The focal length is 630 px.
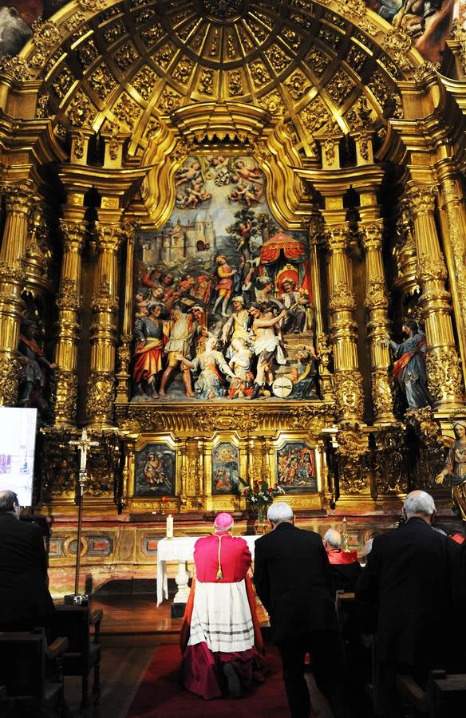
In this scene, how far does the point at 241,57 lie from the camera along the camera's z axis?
14469 mm

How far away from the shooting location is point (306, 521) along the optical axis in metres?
11.1

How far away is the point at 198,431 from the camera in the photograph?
39.0 ft

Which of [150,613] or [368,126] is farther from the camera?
[368,126]

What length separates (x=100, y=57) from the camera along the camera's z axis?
13.5 metres

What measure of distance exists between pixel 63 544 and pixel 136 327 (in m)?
4.39

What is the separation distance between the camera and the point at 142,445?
38.9ft

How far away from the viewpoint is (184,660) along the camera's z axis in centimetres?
531

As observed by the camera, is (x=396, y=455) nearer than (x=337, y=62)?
Yes

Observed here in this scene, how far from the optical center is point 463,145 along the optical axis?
36.3 feet

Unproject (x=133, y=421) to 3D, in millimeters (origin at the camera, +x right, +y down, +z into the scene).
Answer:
(-1869, 1178, 11883)

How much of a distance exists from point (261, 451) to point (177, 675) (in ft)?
21.3

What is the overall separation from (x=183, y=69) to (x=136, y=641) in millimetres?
12291

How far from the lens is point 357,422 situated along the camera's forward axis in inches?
460

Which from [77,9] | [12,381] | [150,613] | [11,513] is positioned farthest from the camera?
[77,9]

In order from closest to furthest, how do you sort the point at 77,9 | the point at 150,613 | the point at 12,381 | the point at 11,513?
1. the point at 11,513
2. the point at 150,613
3. the point at 12,381
4. the point at 77,9

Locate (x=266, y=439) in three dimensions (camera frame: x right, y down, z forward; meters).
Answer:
(0.62, 1.53, 11.92)

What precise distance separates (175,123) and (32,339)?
19.2ft

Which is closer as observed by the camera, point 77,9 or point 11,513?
point 11,513

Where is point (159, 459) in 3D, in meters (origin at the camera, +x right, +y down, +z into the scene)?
(-1.38, 1.89, 11.80)

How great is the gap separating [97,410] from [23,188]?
4304 mm

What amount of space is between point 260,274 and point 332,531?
27.1ft

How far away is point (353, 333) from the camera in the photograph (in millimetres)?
12453
